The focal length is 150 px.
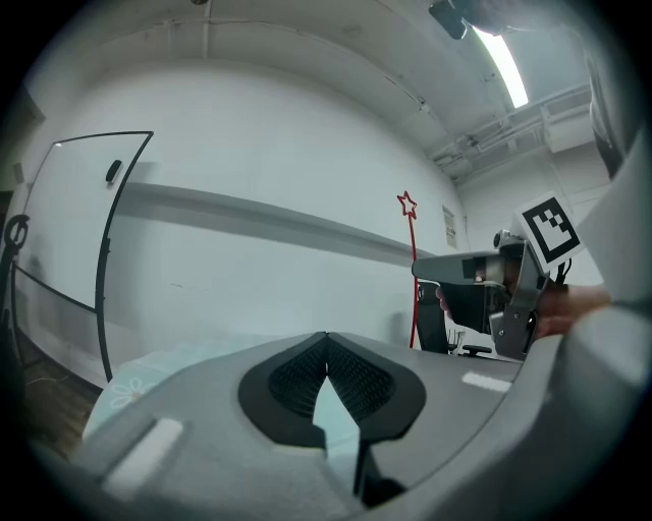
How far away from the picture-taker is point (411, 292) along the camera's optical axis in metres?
1.41

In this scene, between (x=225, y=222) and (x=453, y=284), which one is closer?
(x=453, y=284)

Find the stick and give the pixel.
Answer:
[415, 315]

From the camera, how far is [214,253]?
0.76 metres

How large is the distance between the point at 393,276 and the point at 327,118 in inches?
59.70

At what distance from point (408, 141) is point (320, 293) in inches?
87.07

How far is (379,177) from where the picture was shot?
3.933 ft

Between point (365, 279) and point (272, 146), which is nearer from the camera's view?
point (272, 146)

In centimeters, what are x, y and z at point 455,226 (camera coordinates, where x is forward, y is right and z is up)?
(189.7, 196.5, 48.7)

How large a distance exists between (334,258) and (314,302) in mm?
335

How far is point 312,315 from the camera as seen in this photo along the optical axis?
0.96 m

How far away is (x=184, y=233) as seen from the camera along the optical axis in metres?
0.69

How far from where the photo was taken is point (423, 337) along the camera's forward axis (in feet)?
2.84

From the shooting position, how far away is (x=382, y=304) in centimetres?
122.7

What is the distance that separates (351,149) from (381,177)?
352 mm

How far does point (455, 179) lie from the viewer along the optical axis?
2.14m

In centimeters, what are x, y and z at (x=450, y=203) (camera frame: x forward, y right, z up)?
(193.3, 194.4, 86.8)

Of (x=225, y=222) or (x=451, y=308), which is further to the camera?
(x=225, y=222)
